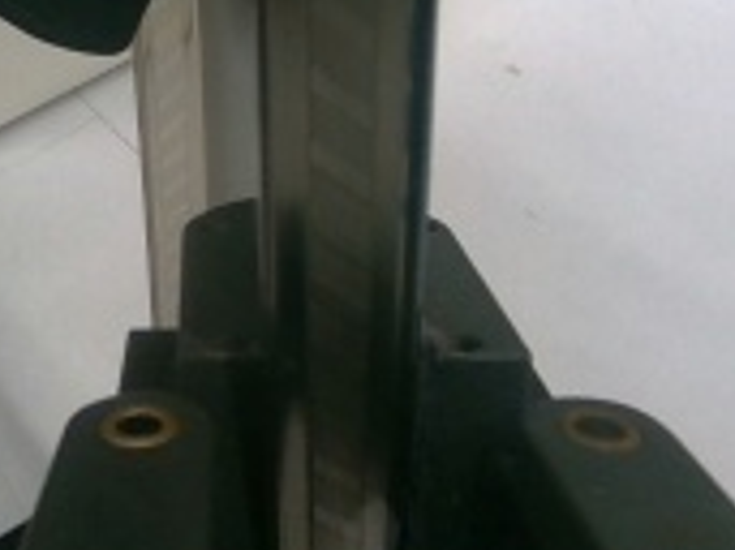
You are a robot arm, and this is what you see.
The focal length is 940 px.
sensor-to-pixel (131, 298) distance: 10.6 inches
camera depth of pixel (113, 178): 11.8 inches
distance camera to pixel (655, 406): 9.9 inches
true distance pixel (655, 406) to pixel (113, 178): 6.9 inches
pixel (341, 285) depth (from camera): 2.7 inches
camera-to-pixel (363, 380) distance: 2.9 inches
